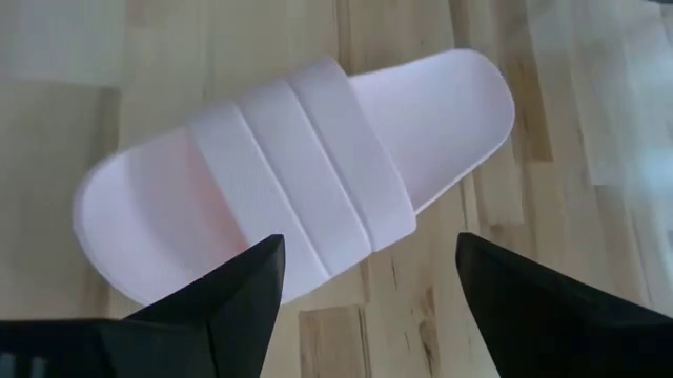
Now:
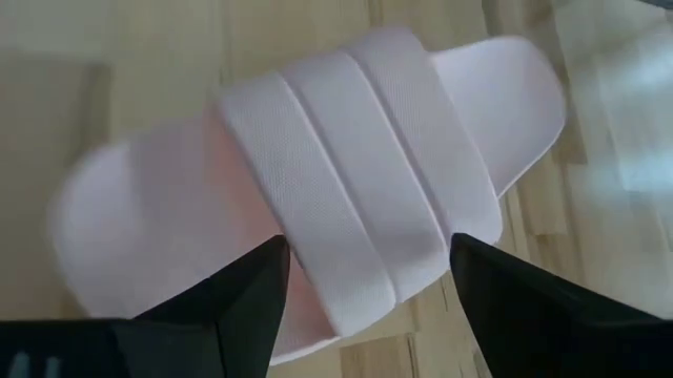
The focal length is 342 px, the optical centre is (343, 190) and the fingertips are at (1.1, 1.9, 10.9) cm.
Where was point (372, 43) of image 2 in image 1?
[306, 74]
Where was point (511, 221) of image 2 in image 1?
[465, 213]
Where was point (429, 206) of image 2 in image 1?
[353, 209]
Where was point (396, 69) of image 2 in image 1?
[324, 96]
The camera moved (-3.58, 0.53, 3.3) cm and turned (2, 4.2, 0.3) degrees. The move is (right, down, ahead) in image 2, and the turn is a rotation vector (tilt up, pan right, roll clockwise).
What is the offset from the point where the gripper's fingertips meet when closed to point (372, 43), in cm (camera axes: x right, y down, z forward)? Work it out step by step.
Same point in image 1: (306, 74)
Lens distortion: small
Without the rotation = (306, 74) rotated by (-2, -4.2, -0.3) degrees = (280, 86)
Parallax in x = 280 - 372 = -92 px
Pixels from centre = 280 - 343 = -63 px
Depth = (focal length * move right - pixels from centre * move ahead) / parallax = (342 * (-3.58) - (-63) * 3.3) / (-92) = (-1224.36 - (-207.9)) / (-92) = -1016.46 / (-92) = 11.0 cm
Right of the camera = (x - centre x) * depth / focal length = (372 - 343) * 11.0 / 342 = 0.9 cm
Down from the camera = (y - centre y) * depth / focal length = (43 - 190) * 11.0 / 342 = -4.7 cm
Offset = (right, down, depth) - fingertips = (0.9, -4.7, 11.0) - (1.1, 1.9, 10.9) = (-0.2, -6.6, 0.1) cm
Between the fingers? no
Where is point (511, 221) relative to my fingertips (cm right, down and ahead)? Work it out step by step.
Same point in image 1: (465, 213)
Lens distortion: small
Without the rotation = (465, 213) rotated by (-2, -4.2, -0.3) degrees = (438, 224)
Parallax in x = 438 - 511 = -73 px
Pixels from centre = 438 - 343 = 95 px
Depth = (focal length * move right - pixels from centre * move ahead) / parallax = (342 * (-3.58) - 95 * 3.3) / (-73) = (-1224.36 - 313.5) / (-73) = -1537.86 / (-73) = 21.1 cm
Right of the camera = (x - centre x) * depth / focal length = (511 - 343) * 21.1 / 342 = 10.4 cm
Down from the camera = (y - centre y) * depth / focal length = (221 - 190) * 21.1 / 342 = 1.9 cm
Offset = (right, down, depth) - fingertips = (10.4, 1.9, 21.1) - (1.1, 1.9, 10.9) = (9.3, 0.0, 10.2) cm
Between the fingers? no
